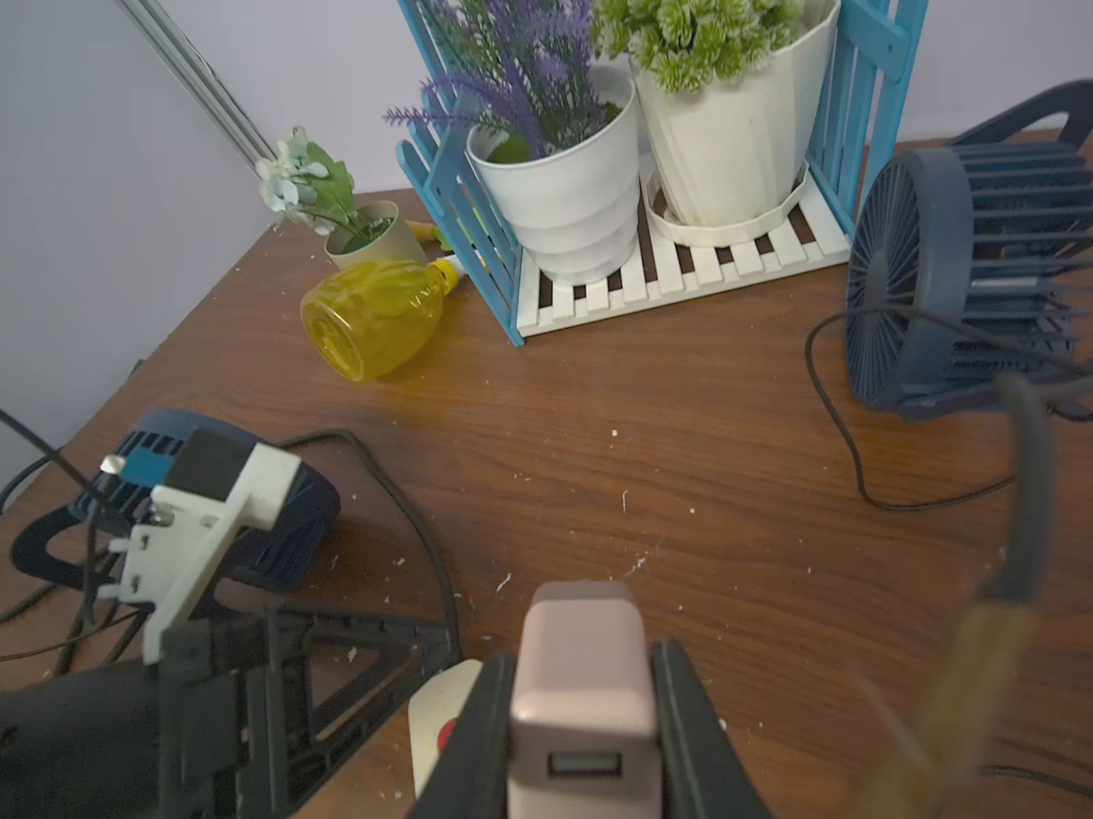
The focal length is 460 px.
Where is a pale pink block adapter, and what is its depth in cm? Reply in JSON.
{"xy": [576, 637], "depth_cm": 8.5}
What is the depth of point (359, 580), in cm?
32.9
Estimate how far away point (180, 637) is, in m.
0.16
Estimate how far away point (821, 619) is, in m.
0.23
